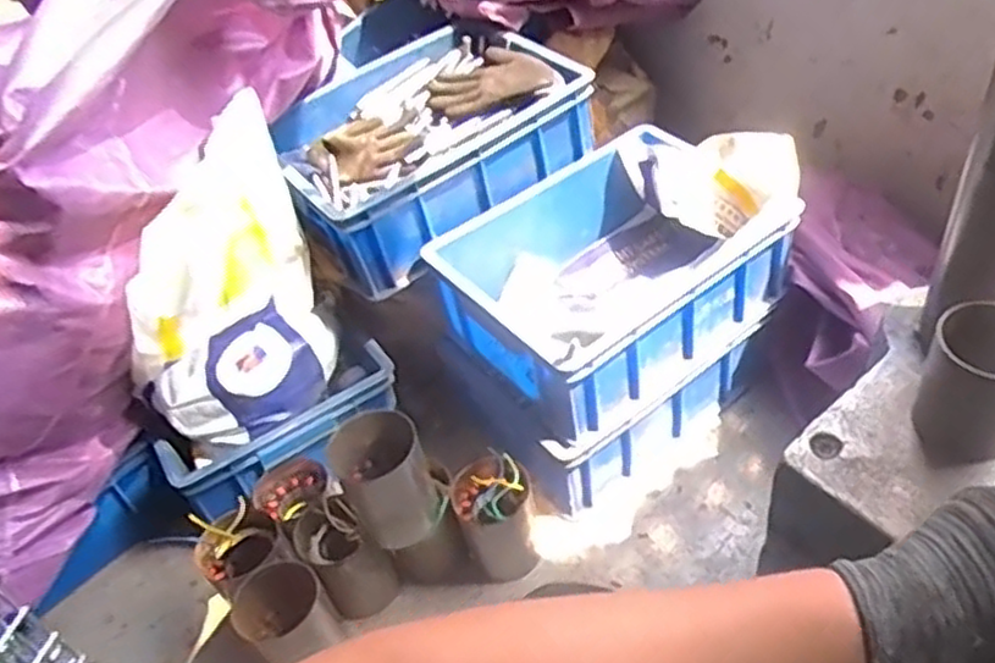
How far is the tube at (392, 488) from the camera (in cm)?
92.2
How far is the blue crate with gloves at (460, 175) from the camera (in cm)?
114.6
